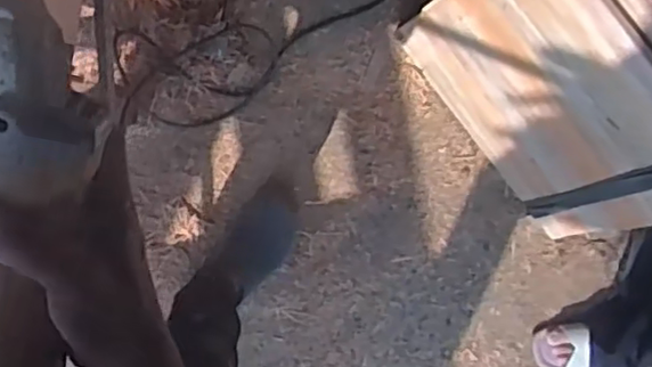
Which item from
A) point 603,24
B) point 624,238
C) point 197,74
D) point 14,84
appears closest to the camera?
point 14,84

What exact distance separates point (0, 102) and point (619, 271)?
1.239 metres

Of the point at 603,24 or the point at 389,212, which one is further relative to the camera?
the point at 389,212

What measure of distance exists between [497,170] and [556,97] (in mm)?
238

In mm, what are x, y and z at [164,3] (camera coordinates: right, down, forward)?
(-268, -298, 1159)

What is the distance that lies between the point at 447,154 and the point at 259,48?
0.386 metres

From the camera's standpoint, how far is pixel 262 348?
126.4cm

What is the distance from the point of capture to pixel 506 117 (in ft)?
3.803

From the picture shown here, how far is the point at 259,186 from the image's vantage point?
1.253 meters

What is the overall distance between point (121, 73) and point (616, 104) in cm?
74.2

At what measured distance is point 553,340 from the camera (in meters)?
1.310

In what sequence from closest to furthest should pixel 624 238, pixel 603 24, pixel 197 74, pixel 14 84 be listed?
pixel 14 84 < pixel 603 24 < pixel 197 74 < pixel 624 238

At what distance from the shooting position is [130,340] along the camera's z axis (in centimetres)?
35.9

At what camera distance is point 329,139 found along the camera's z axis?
125.9 centimetres

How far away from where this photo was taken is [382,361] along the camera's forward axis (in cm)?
129.0

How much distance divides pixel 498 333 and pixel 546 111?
0.444 metres

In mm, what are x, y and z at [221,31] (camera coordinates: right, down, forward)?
(-178, -259, 1192)

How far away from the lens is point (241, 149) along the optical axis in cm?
124.0

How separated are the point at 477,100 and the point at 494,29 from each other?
0.513ft

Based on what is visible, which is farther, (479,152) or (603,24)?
(479,152)

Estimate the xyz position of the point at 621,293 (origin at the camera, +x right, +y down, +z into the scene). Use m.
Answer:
(0.524, 0.195, 1.290)

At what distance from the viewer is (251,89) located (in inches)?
48.42
